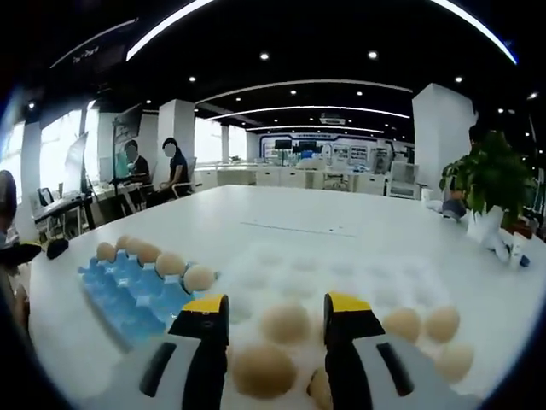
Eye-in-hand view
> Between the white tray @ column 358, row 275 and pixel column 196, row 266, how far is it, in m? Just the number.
0.20
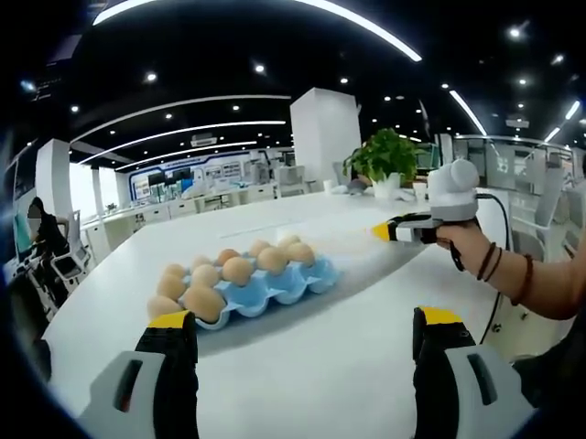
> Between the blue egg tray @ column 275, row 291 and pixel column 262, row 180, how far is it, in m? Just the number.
3.64
